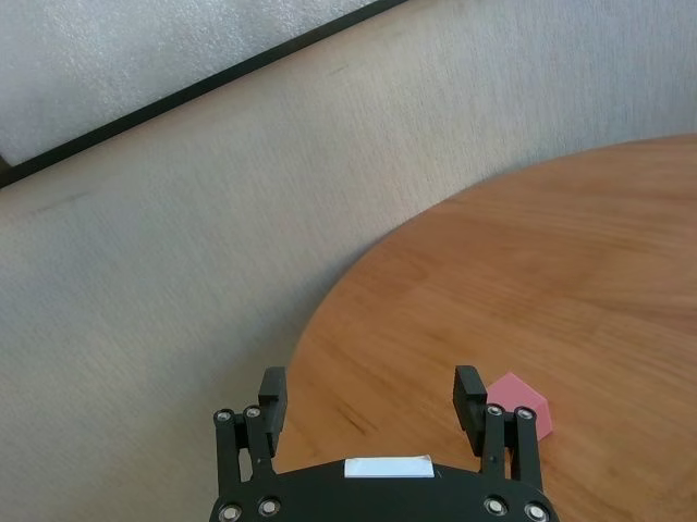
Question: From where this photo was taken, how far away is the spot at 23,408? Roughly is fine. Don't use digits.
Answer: forty-eight centimetres

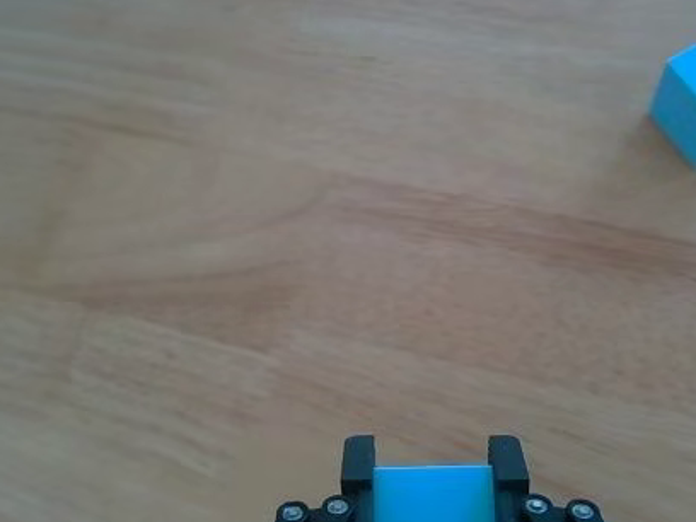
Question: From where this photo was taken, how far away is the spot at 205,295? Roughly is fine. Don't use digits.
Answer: twenty-five centimetres

